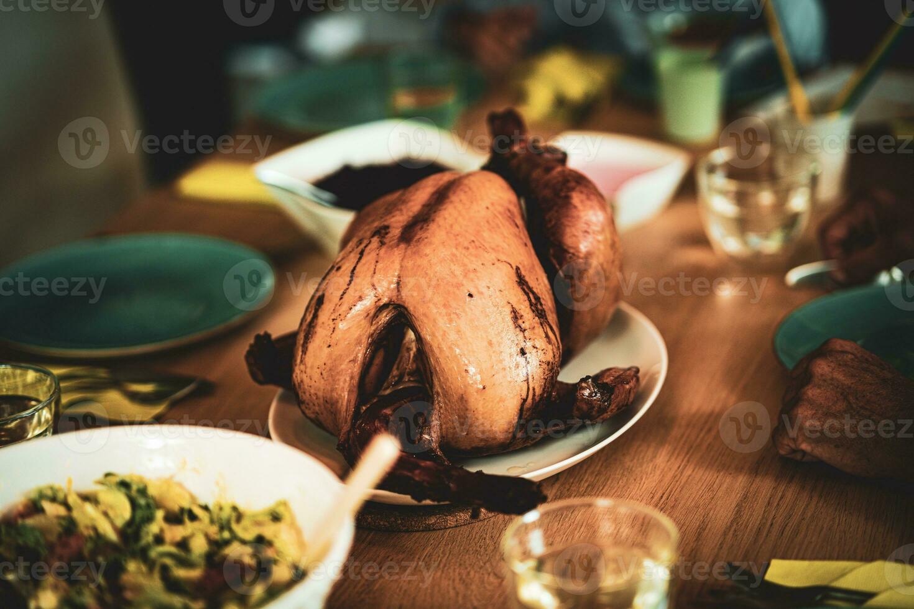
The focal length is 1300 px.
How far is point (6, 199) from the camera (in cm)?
215.6
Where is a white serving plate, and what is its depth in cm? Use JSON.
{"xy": [546, 453], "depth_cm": 85.6}
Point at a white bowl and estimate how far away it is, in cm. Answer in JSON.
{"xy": [355, 155], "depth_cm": 122.7}
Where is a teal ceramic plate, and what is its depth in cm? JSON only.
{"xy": [338, 97], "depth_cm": 164.5}
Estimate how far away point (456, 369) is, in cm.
80.3
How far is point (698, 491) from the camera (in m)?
0.860
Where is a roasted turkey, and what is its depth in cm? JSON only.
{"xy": [461, 321], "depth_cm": 80.4}
